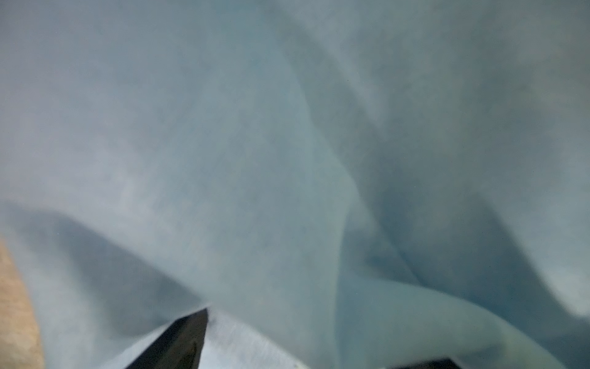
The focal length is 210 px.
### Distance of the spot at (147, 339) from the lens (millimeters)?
Close to 107mm.

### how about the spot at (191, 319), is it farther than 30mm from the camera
Yes.

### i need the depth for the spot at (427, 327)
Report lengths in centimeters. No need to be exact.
8cm, roughly.

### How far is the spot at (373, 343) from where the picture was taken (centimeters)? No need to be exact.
The depth is 8cm.

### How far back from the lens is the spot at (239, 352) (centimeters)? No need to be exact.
Maybe 11cm.

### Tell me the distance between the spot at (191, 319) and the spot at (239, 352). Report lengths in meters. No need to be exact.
It's about 0.04m.

